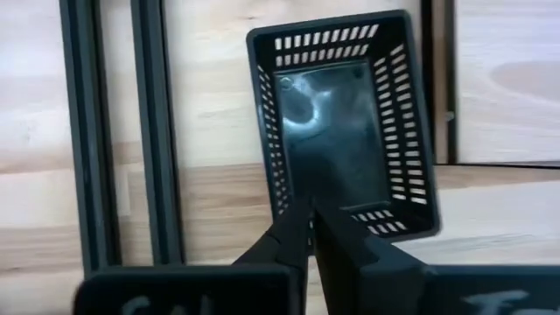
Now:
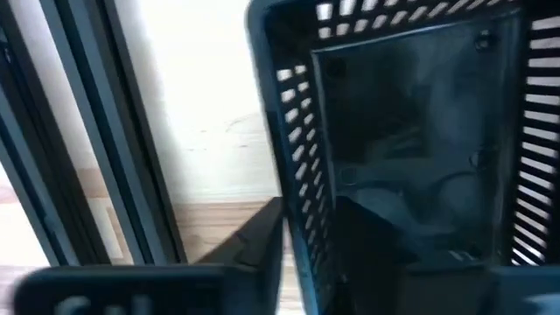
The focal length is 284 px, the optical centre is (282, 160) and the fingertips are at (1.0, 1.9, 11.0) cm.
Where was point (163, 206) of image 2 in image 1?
[174, 170]
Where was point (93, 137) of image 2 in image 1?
[143, 121]
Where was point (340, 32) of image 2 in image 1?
[287, 61]
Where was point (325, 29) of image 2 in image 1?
[279, 57]
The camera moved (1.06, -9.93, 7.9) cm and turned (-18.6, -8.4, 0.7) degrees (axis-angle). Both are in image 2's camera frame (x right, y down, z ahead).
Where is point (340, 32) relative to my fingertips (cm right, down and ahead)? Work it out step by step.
Same point in image 1: (287, 61)
Lens distortion: small
With the camera's turn undone = (287, 61) rotated by (18.6, 8.4, -0.7) degrees = (333, -64)
Parallax in y = -64 - 32 = -96 px
Pixels from centre = -64 - 160 = -224 px
Depth = (focal length * move down - pixels from centre * move ahead) / parallax = (284 * (-9.93) - (-224) * 7.9) / (-96) = (-2820.12 - (-1769.6)) / (-96) = -1050.52 / (-96) = 10.9 cm
Right of the camera = (x - centre x) * depth / focal length = (340 - 282) * 10.9 / 284 = 2.2 cm
Down from the camera = (y - centre y) * depth / focal length = (32 - 160) * 10.9 / 284 = -4.9 cm
From the fingertips = (right, down, depth) - fingertips = (2.2, -4.9, 10.9) - (1.0, 1.9, 11.0) = (1.2, -6.8, -0.1) cm
If I closed now, would that point be between the fingertips? no
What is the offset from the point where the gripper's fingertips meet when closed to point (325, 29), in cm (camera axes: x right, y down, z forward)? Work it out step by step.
Same point in image 1: (279, 57)
Lens distortion: small
With the camera's turn undone = (279, 57) rotated by (18.6, 8.4, -0.7) degrees = (323, -68)
Parallax in y = -68 - 29 = -97 px
Pixels from centre = -68 - 160 = -228 px
Depth = (focal length * move down - pixels from centre * move ahead) / parallax = (284 * (-9.93) - (-228) * 7.9) / (-97) = (-2820.12 - (-1801.2)) / (-97) = -1018.92 / (-97) = 10.5 cm
Right of the camera = (x - centre x) * depth / focal length = (325 - 282) * 10.5 / 284 = 1.6 cm
Down from the camera = (y - centre y) * depth / focal length = (29 - 160) * 10.5 / 284 = -4.8 cm
From the fingertips = (right, down, depth) - fingertips = (1.6, -4.8, 10.5) - (1.0, 1.9, 11.0) = (0.6, -6.7, -0.5) cm
If I closed now, would that point be between the fingertips? no
